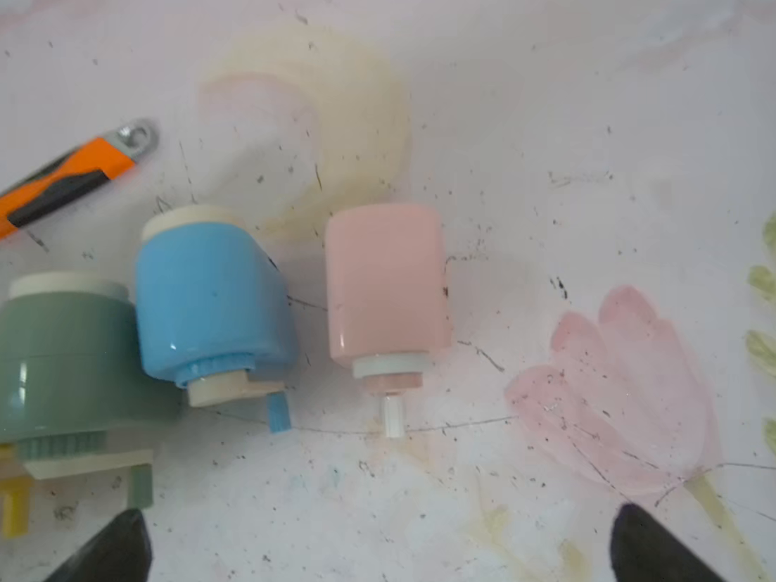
Reaching the pale pink rounded pencil sharpener at 383,241 means the fingers travel 0.0 inches to the right, 0.2 inches up and 4.9 inches forward.
